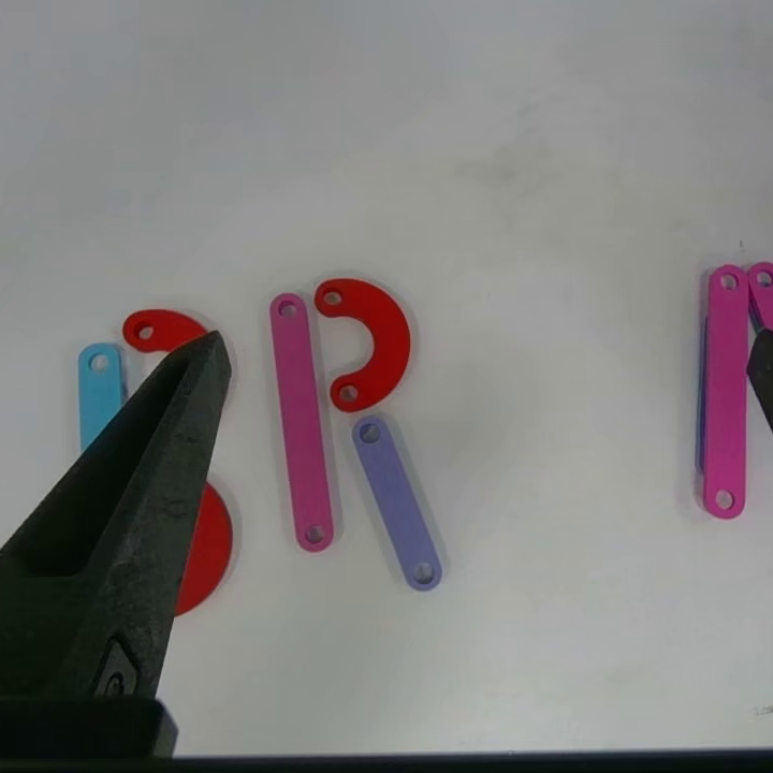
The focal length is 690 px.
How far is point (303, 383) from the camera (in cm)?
34.4
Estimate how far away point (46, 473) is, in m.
0.336
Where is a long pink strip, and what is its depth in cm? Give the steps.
Pixel: (728, 286)
Edge pixels: (723, 518), (727, 265)
Size in pixels = √((727 - 723)² + (518 - 265)²) = 253 px
True size ≈ 13.1 cm
Depth = focal length × true size / size in pixels = 690 × 13.1 / 253 = 35.7 cm
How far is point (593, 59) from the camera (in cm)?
40.1
